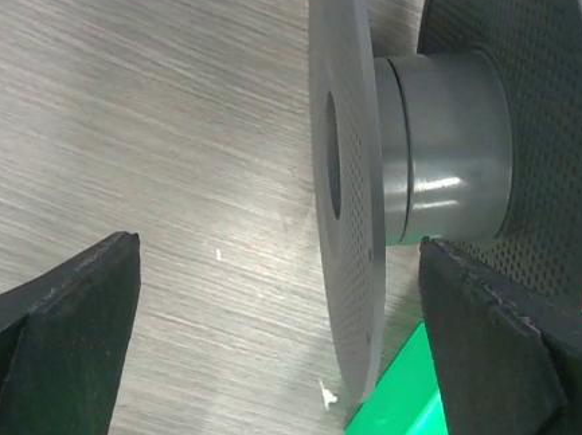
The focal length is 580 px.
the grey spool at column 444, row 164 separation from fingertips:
0.083 meters.
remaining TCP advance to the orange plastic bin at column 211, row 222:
Orange plastic bin not visible.
